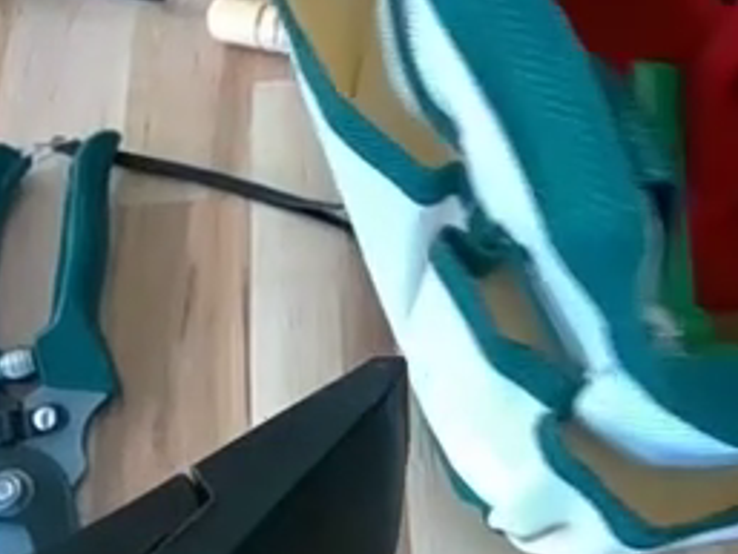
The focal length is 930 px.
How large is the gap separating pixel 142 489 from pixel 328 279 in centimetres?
8.4

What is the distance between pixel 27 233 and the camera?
0.330 metres

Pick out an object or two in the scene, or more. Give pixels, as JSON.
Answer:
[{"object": "bag", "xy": [486, 334]}]

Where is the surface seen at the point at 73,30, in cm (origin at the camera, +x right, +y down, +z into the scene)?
(-10.9, -9.3, 37.5)

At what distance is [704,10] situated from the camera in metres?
0.159

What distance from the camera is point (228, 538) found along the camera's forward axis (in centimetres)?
6.9

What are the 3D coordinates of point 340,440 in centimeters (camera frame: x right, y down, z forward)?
(-0.2, 1.4, 8.5)

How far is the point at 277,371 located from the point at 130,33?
0.154m

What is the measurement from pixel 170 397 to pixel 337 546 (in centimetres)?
22.2

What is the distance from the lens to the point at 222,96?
1.163ft

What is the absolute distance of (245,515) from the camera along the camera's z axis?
0.072m

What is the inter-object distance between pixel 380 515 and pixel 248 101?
274mm

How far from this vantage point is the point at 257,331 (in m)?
0.307

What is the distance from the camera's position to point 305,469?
0.079 metres

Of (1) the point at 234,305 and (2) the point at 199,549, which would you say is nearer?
(2) the point at 199,549

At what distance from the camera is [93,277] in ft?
1.012
